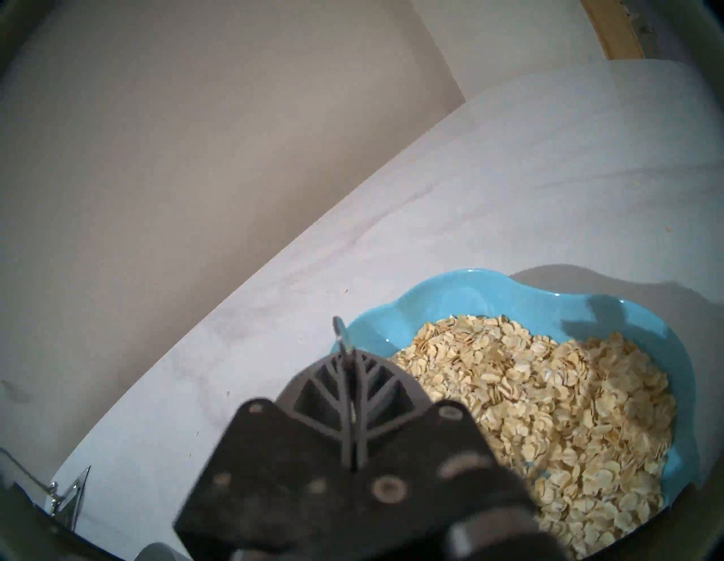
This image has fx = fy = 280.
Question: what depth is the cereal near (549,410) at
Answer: Approximately 13 cm.

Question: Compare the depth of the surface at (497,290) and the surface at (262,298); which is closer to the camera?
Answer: The surface at (497,290).

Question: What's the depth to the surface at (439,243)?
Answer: Approximately 34 cm.

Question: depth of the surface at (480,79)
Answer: Approximately 88 cm.

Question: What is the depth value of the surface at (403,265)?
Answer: Approximately 35 cm.

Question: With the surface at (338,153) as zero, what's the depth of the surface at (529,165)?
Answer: Approximately -56 cm.

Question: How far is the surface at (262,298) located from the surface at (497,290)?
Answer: Approximately 51 cm.

